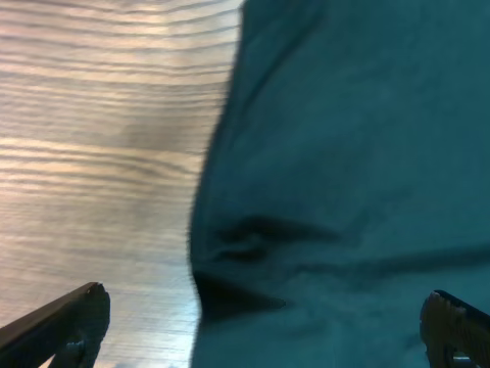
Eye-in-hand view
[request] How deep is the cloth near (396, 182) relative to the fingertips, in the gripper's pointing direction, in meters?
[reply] 0.13 m
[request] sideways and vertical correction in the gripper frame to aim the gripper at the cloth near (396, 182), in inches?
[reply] Right 3 in and down 1 in
